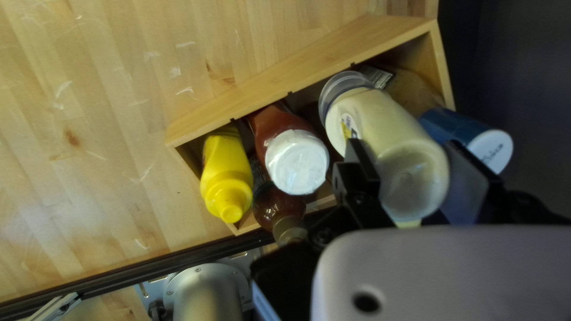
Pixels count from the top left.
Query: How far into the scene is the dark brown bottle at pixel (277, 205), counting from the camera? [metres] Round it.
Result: Around 0.31 m
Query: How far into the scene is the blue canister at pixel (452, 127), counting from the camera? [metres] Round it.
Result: Around 0.23 m
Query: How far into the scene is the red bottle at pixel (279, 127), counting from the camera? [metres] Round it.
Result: Around 0.27 m
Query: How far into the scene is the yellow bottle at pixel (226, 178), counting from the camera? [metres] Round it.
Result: Around 0.26 m
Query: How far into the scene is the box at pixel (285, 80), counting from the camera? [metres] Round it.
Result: Around 0.31 m
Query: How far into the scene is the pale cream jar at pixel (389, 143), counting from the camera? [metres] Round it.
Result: Around 0.14 m
